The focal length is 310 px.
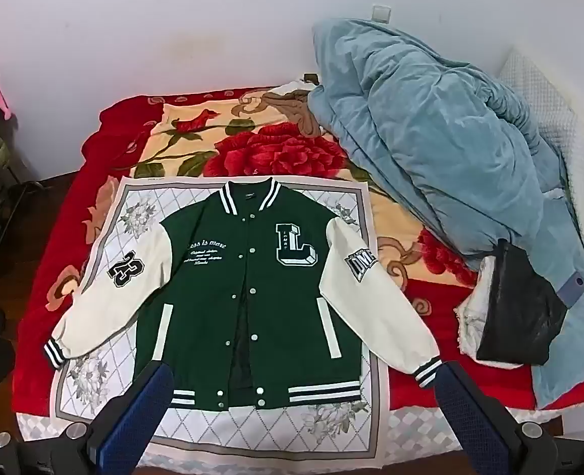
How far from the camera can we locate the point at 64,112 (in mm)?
1208

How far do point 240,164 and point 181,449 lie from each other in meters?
0.820

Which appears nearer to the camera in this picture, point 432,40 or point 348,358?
point 348,358

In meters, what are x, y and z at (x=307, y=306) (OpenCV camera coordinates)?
(0.035, 0.155, 0.691)

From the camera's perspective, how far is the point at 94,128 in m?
1.331

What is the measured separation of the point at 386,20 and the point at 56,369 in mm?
1610

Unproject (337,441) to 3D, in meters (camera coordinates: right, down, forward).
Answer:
(0.089, 0.407, 0.526)

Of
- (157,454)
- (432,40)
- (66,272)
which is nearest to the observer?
(157,454)

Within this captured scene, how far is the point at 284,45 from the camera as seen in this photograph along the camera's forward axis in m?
1.123

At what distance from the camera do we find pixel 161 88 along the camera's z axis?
4.037 feet

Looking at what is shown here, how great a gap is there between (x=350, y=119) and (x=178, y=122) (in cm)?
66.5

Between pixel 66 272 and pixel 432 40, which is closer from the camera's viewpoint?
pixel 66 272

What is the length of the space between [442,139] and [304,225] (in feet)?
1.366

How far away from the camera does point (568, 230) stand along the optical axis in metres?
0.742

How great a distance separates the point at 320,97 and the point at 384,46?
11.96 inches

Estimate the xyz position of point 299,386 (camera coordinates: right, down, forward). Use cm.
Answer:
(1.3, 30.0, 58.2)

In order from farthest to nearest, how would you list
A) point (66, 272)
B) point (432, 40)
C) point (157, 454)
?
point (432, 40) > point (66, 272) > point (157, 454)

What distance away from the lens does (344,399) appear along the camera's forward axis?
1.872 ft

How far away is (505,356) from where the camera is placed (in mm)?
566

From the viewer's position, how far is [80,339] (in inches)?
24.45

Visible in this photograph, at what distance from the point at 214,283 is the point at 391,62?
77.2 centimetres

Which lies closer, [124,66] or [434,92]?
[434,92]

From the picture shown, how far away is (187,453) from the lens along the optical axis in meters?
0.510
